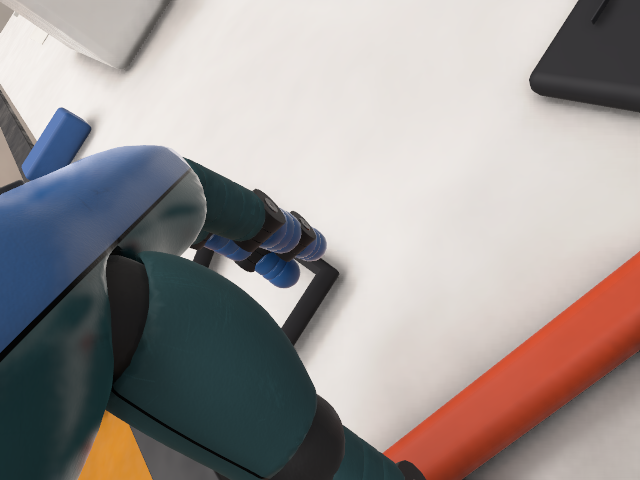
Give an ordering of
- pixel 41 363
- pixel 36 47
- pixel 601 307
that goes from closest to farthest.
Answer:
pixel 41 363 < pixel 601 307 < pixel 36 47

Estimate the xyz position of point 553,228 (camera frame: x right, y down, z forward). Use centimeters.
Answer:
(12.4, -0.6, 27.4)

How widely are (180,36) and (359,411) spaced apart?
2.206ft

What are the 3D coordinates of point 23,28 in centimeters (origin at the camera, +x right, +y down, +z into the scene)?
(-115.4, -82.3, 200.5)

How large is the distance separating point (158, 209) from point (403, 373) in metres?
0.225

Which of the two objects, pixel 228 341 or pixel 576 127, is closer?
pixel 228 341

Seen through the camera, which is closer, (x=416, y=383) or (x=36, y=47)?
(x=416, y=383)

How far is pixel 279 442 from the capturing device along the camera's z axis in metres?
0.093

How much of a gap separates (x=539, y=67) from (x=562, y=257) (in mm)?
116

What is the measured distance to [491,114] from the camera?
1.091 feet

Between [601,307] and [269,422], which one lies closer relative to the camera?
[269,422]

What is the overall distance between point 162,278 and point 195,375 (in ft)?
0.054

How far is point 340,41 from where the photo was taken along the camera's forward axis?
485mm

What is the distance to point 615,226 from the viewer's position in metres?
0.254

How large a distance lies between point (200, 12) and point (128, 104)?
0.181 m

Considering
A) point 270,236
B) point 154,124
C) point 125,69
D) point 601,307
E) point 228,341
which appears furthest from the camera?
point 125,69

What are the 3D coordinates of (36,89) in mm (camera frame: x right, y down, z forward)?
(-738, -392, 1341)

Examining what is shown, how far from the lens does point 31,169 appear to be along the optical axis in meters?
0.848

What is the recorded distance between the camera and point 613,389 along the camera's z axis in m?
0.226

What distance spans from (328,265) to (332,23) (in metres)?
0.279

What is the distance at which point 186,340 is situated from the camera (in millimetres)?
82

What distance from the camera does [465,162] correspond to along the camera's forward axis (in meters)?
0.330

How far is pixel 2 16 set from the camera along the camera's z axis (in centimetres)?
335.9
